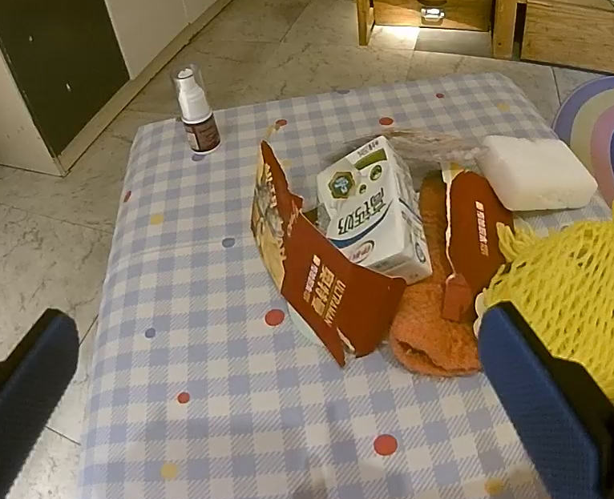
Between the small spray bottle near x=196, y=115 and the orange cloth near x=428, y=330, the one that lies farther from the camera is the small spray bottle.
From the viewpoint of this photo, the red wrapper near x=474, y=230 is 14 inches away.
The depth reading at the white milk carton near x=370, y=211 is 13 inches.
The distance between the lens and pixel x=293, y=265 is 14 inches.
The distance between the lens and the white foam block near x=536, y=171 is 15 inches.
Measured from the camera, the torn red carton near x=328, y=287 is 13 inches away.
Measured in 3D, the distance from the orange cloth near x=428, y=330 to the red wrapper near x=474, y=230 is 4 inches.
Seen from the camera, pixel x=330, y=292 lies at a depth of 13 inches.
